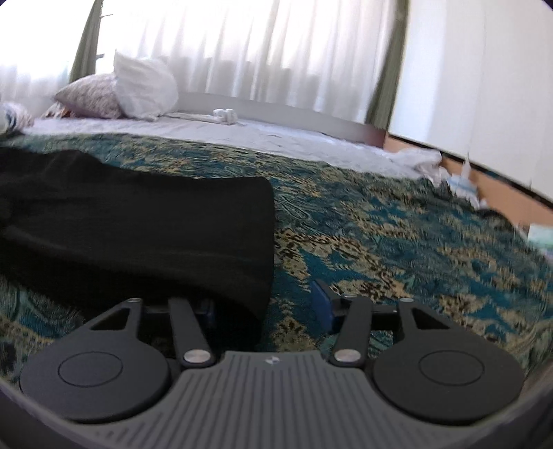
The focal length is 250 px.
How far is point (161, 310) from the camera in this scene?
84 mm

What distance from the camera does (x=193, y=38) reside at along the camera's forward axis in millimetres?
1385

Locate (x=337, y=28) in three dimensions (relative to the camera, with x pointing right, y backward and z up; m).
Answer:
(0.455, -1.425, 1.351)

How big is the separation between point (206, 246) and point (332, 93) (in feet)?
5.838

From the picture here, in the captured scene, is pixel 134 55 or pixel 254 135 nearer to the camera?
pixel 254 135

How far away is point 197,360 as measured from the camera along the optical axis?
55 millimetres

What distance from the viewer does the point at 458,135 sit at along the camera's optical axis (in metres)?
0.938

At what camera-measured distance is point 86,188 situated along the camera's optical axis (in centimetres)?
22.0

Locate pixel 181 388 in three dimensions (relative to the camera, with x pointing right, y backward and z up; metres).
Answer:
(-0.020, -0.044, -0.036)

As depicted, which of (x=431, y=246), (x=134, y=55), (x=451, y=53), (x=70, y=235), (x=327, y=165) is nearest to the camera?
(x=70, y=235)

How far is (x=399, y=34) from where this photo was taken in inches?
53.68

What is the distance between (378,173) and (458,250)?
1.426 ft

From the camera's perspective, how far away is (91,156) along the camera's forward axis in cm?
28.8

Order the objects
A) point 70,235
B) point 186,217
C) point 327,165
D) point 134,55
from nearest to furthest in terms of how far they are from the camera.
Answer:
1. point 70,235
2. point 186,217
3. point 327,165
4. point 134,55

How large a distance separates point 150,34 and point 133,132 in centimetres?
128.1

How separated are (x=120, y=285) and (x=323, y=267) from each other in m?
0.163

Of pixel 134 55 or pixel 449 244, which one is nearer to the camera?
pixel 449 244

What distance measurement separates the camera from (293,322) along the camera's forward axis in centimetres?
15.1

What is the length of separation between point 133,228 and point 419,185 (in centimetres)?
70.3

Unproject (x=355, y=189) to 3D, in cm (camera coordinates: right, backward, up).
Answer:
(15.8, -48.2, 5.7)

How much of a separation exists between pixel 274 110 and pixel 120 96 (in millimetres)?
1028

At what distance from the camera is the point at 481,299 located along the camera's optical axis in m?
0.193

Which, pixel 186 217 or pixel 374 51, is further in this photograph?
pixel 374 51
